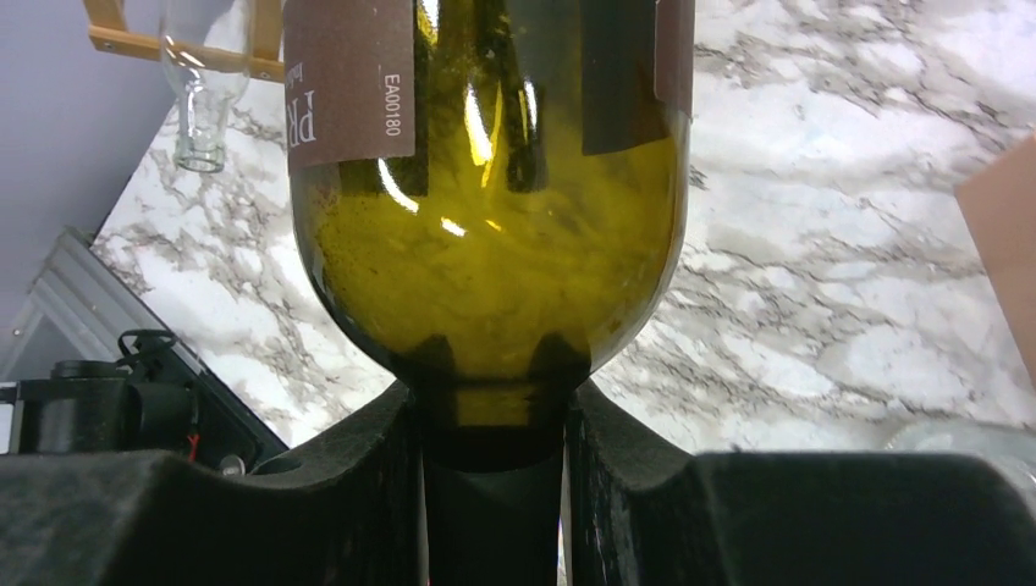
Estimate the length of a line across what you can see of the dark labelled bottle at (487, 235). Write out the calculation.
Real size ~ 6.8 cm
Edges: (297, 235), (682, 235)
Size in pixels = 682 - 297 = 385 px
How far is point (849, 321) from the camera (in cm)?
35.0
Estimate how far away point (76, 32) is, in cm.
52.3
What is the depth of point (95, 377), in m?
0.410
